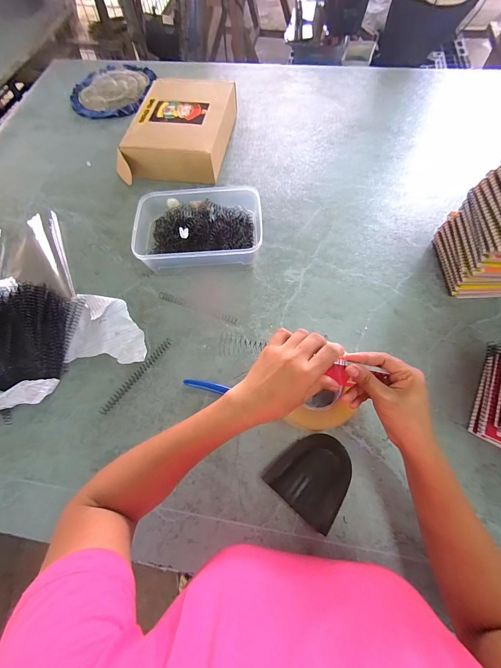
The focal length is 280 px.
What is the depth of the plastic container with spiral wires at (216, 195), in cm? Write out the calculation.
Edges: (131, 232), (262, 224)
Real size: about 25.2 cm
Apparent size = sqrt((262 - 131)^2 + (232 - 224)^2) = 131 px
Distance from the camera = focal length * real size / apparent size = 280 * 25.2 / 131 = 53.9 cm
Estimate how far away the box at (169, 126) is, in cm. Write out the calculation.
Edges: (124, 135), (231, 135)
Real size: about 25.1 cm
Apparent size = 231 - 124 = 107 px
Distance from the camera = focal length * real size / apparent size = 280 * 25.1 / 107 = 65.7 cm
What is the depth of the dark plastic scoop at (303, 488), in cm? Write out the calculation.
Edges: (264, 468), (329, 530)
Real size: about 12.3 cm
Apparent size = sqrt((329 - 264)^2 + (530 - 468)^2) = 90 px
Distance from the camera = focal length * real size / apparent size = 280 * 12.3 / 90 = 38.3 cm
